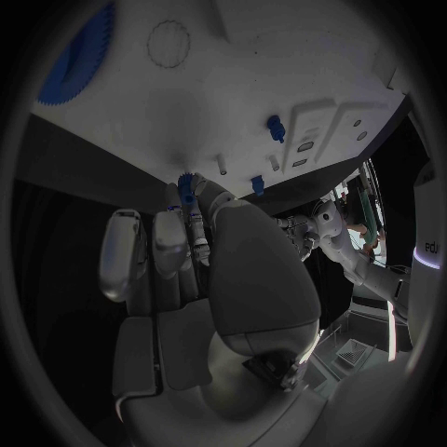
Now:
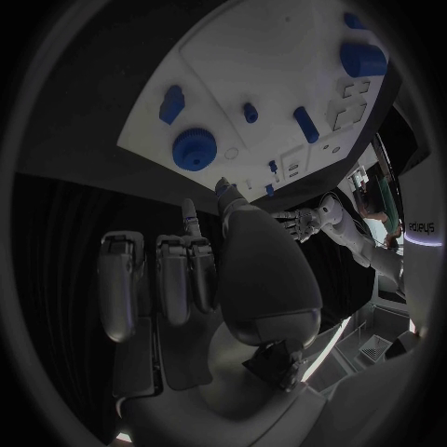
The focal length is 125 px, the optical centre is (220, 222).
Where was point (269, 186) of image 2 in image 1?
[258, 179]
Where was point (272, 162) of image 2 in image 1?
[276, 121]
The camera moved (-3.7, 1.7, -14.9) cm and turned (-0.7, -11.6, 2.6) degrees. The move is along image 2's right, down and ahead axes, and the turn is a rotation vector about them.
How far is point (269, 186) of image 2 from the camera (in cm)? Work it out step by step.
Same point in image 1: (258, 179)
Lens distortion: too large to triangulate
Depth ≈ 33.4 cm
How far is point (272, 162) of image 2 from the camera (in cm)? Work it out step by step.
Same point in image 1: (276, 121)
Lens distortion: too large to triangulate
Depth ≈ 23.4 cm
